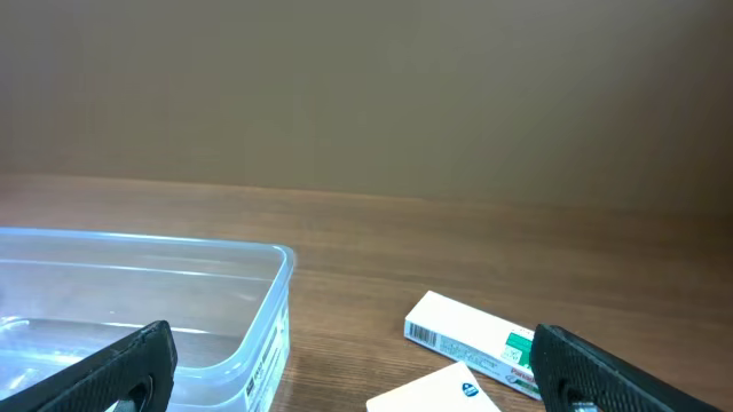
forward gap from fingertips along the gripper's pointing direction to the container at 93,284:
7.8 in
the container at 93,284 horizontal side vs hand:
left
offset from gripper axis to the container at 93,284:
left 9.6 in / down 5.2 in
